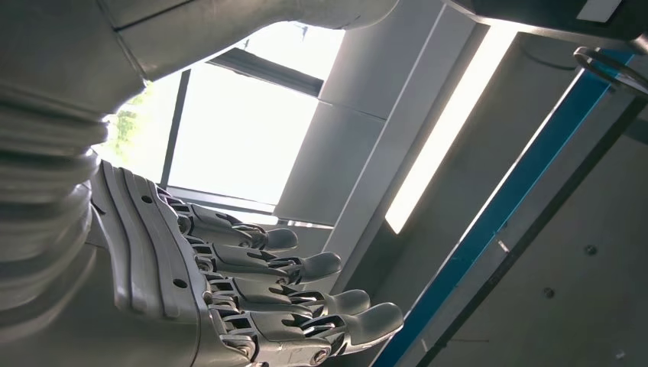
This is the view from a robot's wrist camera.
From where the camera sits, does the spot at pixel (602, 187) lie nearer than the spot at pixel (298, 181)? Yes.
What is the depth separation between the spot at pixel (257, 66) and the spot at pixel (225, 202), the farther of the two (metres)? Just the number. 0.30
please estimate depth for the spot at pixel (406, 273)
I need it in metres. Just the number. 2.12
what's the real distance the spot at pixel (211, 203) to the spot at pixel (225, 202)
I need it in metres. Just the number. 0.09
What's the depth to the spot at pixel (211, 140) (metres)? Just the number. 1.95
